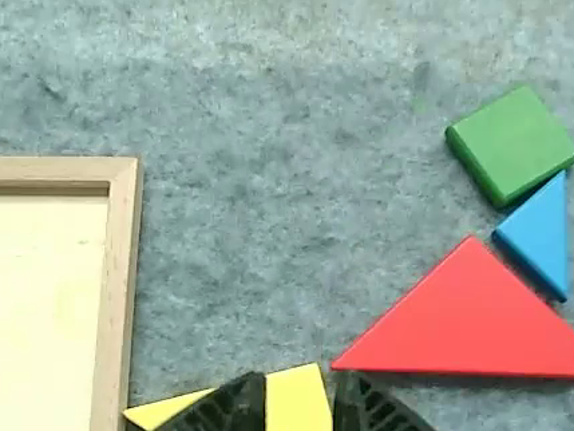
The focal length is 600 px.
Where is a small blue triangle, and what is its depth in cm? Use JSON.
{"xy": [534, 234], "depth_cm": 20.8}
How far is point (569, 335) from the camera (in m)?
0.198
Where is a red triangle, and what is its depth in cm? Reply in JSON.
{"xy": [468, 319], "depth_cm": 20.0}
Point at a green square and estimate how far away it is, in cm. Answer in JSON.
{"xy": [513, 145], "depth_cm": 21.7}
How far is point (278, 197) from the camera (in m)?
0.223
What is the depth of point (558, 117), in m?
0.228
